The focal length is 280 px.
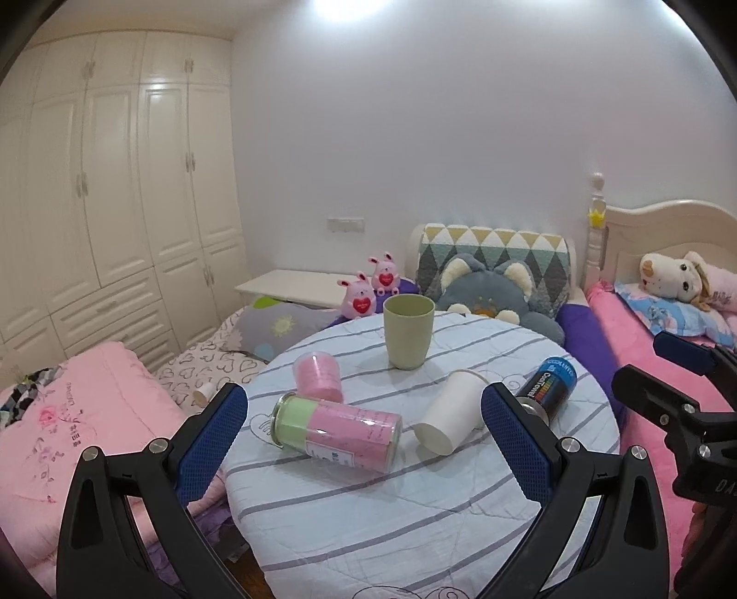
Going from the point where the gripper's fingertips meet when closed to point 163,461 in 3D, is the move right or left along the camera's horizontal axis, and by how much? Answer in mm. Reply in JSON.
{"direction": "left", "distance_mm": 55}

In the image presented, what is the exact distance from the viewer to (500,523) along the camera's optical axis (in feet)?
0.60

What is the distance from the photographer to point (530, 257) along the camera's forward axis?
3.264 feet

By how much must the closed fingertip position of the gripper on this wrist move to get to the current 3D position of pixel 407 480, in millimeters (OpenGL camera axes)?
(48, -152, -124)

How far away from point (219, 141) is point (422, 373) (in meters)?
2.17

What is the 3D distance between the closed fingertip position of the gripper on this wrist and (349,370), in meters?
0.33

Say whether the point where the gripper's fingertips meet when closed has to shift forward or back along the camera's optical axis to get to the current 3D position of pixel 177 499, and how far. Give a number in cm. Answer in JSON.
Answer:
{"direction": "back", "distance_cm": 8.7}

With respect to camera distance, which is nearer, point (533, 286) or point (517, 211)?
point (533, 286)

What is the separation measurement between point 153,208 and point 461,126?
183.3cm

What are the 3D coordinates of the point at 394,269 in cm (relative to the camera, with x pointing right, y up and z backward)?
(12.2, 13.3, -110.4)

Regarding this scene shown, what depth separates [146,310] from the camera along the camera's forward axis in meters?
1.43

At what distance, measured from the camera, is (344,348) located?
512 millimetres

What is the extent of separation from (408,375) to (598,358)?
58.5cm

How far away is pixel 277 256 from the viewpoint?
196.3 cm

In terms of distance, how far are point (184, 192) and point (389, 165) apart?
137.5 centimetres

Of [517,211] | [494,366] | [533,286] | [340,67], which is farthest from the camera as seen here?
[340,67]

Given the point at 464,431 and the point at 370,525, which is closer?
the point at 370,525

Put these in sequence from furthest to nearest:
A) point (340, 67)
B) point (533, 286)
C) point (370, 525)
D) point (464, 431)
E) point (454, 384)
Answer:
point (340, 67) → point (533, 286) → point (454, 384) → point (464, 431) → point (370, 525)

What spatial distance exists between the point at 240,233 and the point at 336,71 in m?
1.40

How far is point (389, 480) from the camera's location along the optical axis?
25.8cm

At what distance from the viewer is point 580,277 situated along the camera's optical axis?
1.03 meters

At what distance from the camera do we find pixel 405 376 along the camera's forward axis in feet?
1.40

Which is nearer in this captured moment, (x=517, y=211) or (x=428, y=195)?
(x=517, y=211)

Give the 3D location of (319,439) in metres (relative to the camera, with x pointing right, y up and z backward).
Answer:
(-0.043, -0.137, -0.262)

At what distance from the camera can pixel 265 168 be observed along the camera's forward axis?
1722 millimetres

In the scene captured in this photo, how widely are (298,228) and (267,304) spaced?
0.60m

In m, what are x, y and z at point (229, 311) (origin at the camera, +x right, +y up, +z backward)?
(-1.041, -0.063, -2.048)
